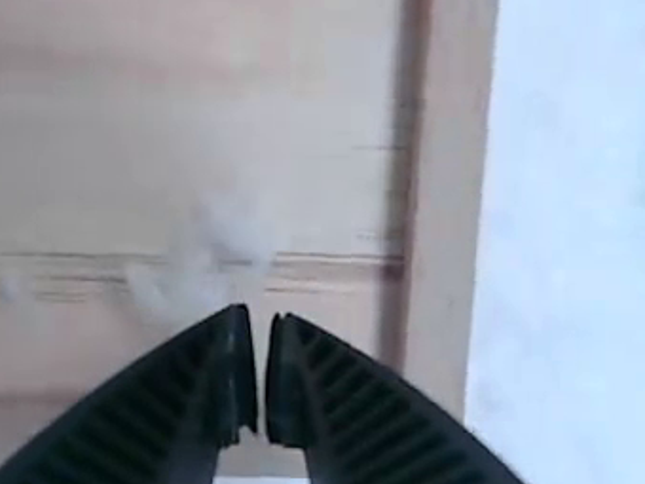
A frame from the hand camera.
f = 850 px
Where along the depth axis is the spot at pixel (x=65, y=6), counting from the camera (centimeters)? Depth: 12.9 centimeters.
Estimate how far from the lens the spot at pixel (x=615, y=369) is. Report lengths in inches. Around 6.0 inches.
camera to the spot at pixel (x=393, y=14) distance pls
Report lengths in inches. 5.1 inches.
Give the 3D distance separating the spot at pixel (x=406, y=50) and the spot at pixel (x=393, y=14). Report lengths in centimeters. The distance is about 0.6 centimeters.
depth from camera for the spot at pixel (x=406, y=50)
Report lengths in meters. Approximately 0.132 meters.
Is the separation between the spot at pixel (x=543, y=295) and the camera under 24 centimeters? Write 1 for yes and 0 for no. 1
